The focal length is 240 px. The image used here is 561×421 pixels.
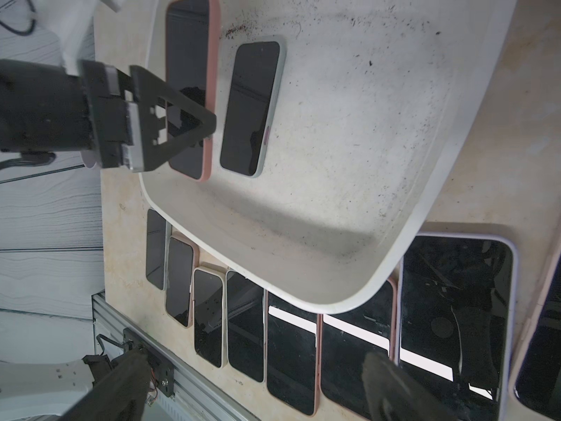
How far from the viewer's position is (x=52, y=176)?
0.556 m

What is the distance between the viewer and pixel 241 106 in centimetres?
31.1

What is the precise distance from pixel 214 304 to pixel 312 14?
15.19 inches

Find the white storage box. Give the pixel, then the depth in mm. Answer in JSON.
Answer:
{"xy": [344, 302], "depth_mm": 188}

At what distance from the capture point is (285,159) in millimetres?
291

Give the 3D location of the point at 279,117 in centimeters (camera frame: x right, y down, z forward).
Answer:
(-0.3, -10.5, 29.3)

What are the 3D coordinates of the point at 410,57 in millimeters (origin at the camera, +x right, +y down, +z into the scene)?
(111, -123, 221)

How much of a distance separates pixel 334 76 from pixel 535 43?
141 millimetres

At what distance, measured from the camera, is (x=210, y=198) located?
35.3cm

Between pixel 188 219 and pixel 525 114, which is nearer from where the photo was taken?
pixel 525 114

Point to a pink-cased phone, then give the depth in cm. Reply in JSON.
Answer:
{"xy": [187, 54], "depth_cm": 21.6}

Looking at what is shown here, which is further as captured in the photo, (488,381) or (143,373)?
(488,381)

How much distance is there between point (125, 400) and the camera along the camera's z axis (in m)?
0.070

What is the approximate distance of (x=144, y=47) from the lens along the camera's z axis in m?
0.438

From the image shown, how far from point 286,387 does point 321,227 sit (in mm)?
207

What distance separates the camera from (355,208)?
0.251 m

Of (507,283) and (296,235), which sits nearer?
(507,283)

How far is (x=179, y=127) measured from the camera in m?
0.203

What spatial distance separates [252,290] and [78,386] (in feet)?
1.121
